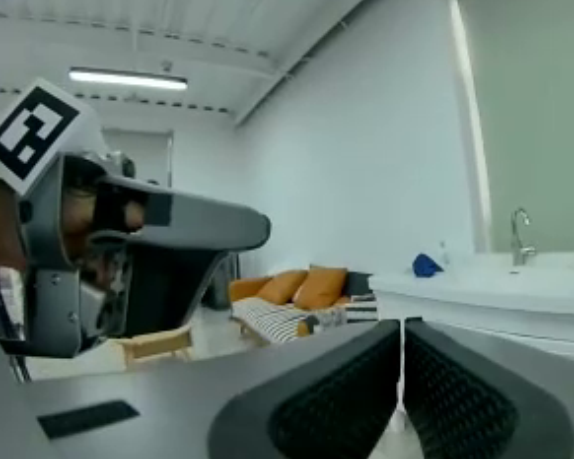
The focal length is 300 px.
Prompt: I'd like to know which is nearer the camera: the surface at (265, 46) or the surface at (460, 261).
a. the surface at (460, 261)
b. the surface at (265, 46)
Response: a

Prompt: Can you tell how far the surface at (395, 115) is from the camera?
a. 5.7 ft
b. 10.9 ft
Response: a

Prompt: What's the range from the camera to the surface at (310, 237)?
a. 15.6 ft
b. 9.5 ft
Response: b

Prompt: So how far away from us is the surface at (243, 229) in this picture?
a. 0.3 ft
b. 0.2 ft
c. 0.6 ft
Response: c

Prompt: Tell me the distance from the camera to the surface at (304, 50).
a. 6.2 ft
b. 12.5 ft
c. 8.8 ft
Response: c

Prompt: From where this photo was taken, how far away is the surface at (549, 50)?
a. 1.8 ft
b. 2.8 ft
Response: b

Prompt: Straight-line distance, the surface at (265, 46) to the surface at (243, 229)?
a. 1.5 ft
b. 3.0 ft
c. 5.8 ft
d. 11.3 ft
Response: d

